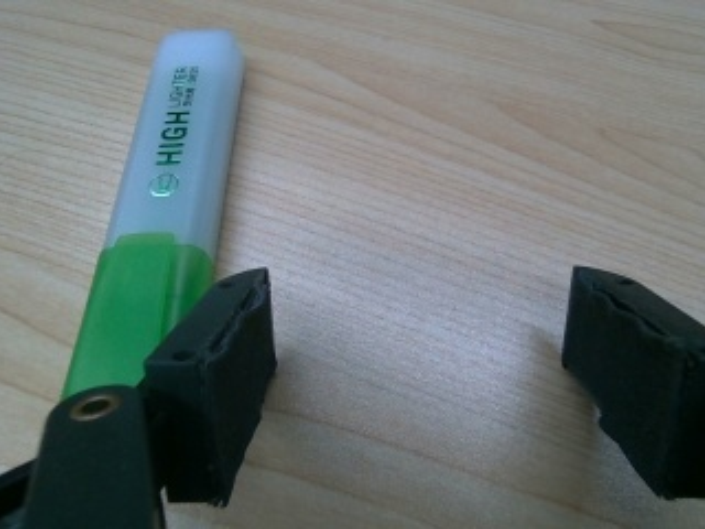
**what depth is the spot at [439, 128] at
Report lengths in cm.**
~14.2 cm.

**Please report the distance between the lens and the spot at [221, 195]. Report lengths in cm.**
~12.6 cm.

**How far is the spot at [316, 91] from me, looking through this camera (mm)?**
~153 mm.

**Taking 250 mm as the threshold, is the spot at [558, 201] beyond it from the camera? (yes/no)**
No.

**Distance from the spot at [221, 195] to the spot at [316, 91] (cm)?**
~5.1 cm.

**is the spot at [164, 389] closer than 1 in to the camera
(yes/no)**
No.

